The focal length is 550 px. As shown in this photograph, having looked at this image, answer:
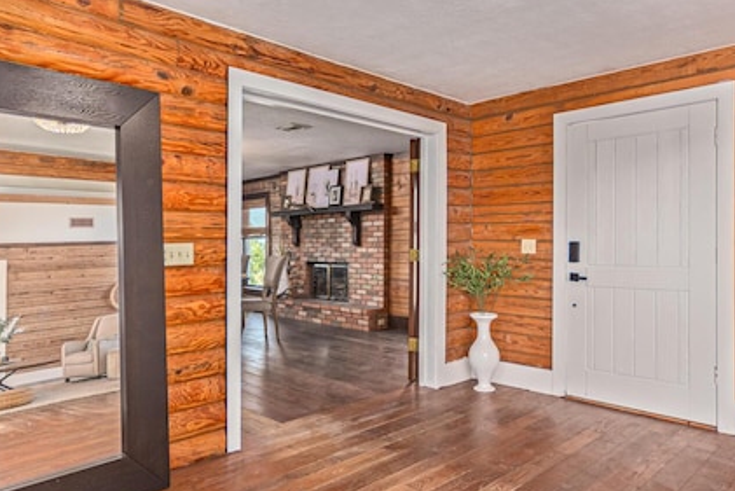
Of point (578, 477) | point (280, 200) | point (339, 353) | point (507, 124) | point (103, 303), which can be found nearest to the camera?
point (103, 303)

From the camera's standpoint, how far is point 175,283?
2682 mm

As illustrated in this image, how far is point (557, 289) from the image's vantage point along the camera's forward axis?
4288 mm

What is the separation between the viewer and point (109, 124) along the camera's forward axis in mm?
2364

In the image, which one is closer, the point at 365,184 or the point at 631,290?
the point at 631,290

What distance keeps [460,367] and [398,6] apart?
296 centimetres

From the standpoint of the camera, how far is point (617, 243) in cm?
401

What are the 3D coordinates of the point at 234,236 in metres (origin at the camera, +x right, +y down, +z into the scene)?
(-0.74, -0.05, 2.96)

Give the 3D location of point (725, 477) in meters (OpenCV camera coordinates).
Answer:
(1.75, 1.14, 2.92)

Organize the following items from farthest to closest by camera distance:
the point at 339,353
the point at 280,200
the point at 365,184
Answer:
1. the point at 280,200
2. the point at 365,184
3. the point at 339,353

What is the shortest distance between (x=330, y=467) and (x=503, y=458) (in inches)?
37.1

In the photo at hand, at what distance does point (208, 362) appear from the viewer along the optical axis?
2.84 meters

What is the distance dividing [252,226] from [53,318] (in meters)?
7.39

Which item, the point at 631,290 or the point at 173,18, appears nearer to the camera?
the point at 173,18

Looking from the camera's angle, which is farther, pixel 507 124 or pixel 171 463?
pixel 507 124

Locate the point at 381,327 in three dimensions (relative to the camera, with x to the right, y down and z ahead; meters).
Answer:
(0.16, 1.09, 7.39)

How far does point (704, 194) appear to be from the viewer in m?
3.63

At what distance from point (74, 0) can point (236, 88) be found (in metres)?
0.89

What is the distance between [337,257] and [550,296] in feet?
14.0

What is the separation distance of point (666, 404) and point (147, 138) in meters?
3.61

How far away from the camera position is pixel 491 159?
4.67 m

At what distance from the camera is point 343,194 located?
7.78 metres

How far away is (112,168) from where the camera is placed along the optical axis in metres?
2.39
